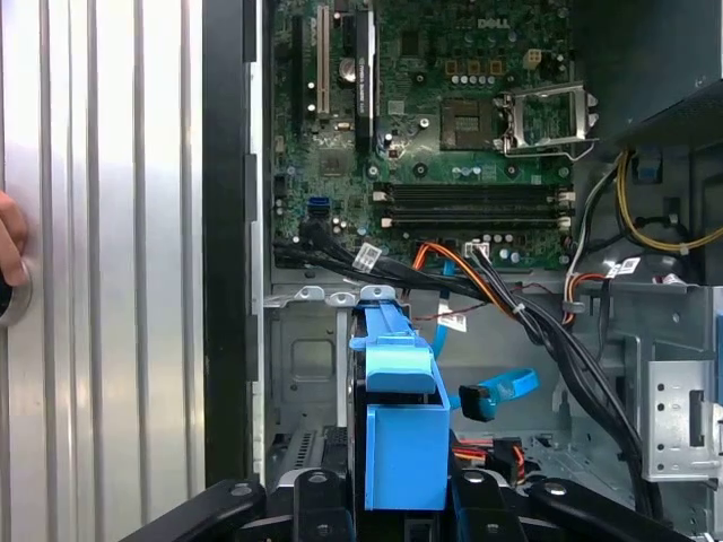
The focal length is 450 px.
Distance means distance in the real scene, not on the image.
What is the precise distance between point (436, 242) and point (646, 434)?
187 millimetres

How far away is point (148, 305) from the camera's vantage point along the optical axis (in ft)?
1.25

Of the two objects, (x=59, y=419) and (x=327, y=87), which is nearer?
(x=327, y=87)

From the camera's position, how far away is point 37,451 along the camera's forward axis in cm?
38.0

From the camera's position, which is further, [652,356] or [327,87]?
[327,87]

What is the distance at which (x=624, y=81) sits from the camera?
306mm

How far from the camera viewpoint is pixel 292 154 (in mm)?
363

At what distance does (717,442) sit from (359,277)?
0.21m

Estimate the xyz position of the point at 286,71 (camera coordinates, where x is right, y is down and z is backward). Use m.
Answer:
(-0.059, -0.166, -0.362)

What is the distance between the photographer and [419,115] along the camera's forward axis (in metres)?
0.36

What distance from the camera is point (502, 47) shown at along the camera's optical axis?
1.187 feet

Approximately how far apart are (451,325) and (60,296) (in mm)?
328

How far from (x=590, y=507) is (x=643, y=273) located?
12.28 inches

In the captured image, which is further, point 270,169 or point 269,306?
point 270,169

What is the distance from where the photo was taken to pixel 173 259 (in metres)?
0.38

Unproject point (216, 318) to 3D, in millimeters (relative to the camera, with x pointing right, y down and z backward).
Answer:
(-66, 20, -206)

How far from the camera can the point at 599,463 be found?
33.1 cm

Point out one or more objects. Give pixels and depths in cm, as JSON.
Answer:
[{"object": "blue carrier", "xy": [401, 442], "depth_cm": 11.1}]
